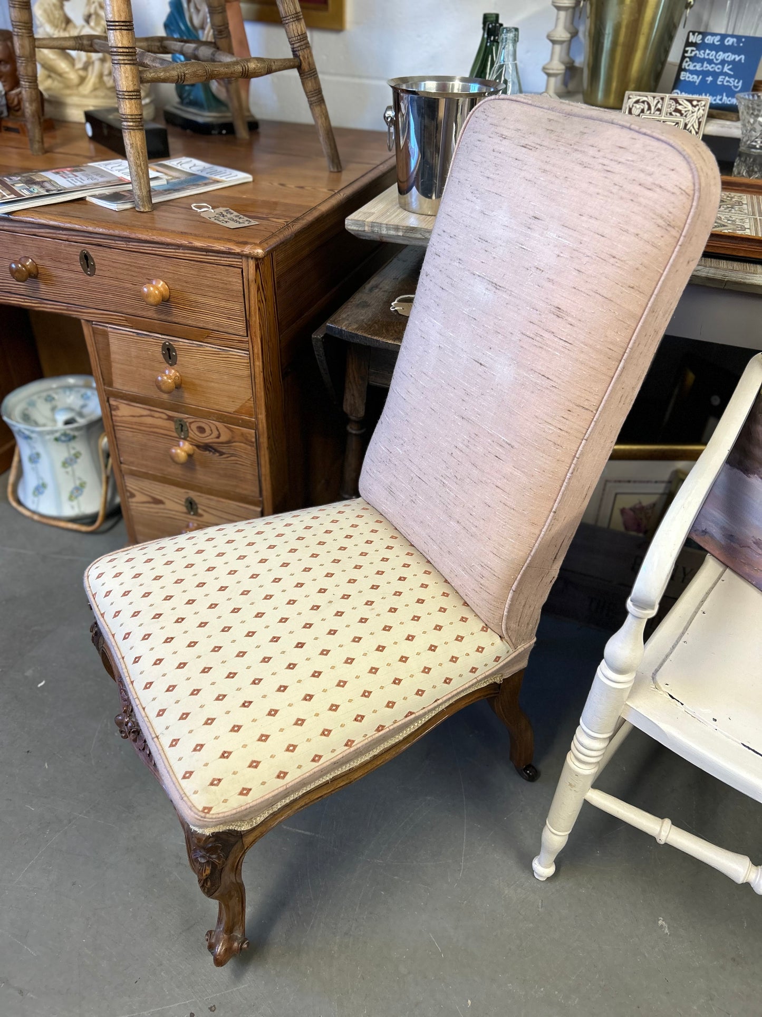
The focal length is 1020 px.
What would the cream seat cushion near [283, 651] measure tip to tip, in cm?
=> 53.4
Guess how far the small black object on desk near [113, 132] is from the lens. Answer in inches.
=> 72.1
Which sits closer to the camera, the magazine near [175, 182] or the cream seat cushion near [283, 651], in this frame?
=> cream seat cushion
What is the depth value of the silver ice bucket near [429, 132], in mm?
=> 1534
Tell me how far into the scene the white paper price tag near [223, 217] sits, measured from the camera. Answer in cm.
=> 160.1
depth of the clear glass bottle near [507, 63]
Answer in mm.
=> 1748
